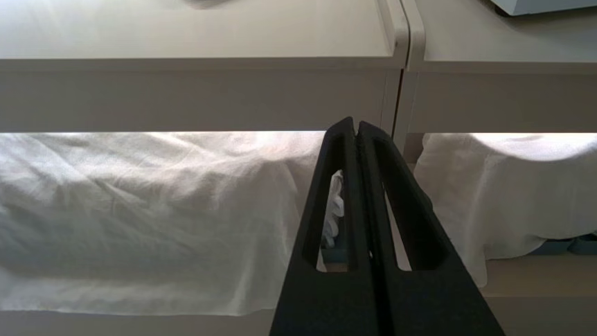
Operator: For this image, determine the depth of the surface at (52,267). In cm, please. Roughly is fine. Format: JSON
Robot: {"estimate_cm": 84}
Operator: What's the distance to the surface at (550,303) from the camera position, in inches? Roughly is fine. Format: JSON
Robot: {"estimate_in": 32}
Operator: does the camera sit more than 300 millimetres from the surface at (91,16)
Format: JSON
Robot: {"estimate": true}
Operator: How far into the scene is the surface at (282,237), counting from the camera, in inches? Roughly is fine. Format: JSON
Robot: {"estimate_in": 30}
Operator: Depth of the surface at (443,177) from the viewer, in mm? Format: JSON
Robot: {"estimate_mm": 817}
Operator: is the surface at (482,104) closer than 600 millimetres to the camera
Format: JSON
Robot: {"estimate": true}
